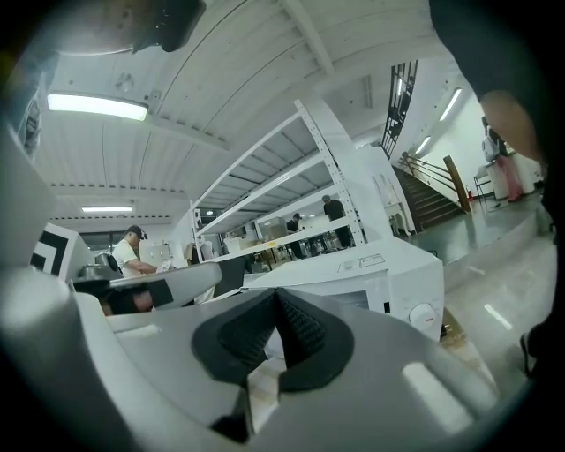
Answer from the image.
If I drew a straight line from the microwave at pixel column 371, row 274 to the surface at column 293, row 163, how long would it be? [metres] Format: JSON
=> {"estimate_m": 1.533}
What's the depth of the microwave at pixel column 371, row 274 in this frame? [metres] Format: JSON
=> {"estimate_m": 0.189}
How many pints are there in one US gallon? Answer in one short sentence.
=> One US gallon is 8 US pints.
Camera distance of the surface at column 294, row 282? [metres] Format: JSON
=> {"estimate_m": 0.276}
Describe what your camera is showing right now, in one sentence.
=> A wide-angle view past my gripper shows a white appliance with a round knob, a white shelving unit, a staircase and several people in a bright indoor space.
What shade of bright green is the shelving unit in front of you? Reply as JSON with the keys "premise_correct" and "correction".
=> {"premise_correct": false, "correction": "The shelving unit is white, not bright green."}
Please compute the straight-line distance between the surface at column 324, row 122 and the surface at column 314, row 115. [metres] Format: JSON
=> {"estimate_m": 0.164}
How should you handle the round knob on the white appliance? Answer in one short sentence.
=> Grip it lightly around its rim and turn it gently without pulling.
